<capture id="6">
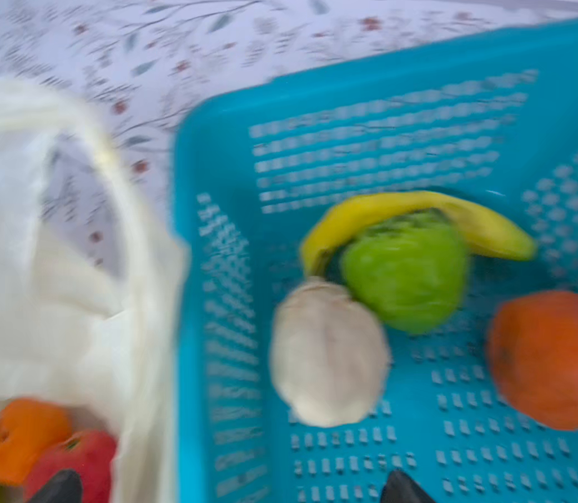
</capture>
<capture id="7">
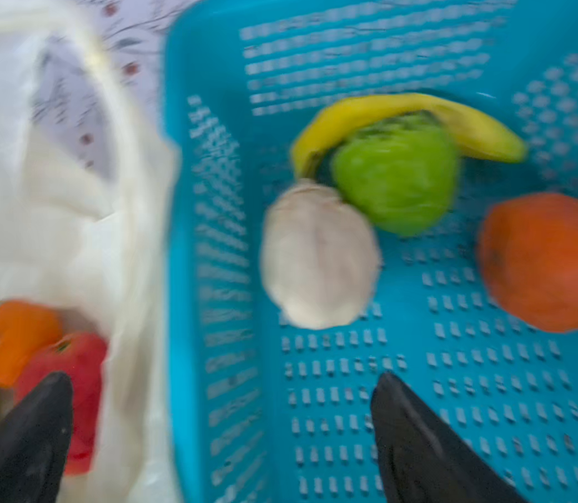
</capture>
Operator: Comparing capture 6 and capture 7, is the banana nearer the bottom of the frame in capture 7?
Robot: No.
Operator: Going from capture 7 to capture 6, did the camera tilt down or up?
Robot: Up.
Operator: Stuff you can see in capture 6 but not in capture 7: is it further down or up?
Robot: Up.
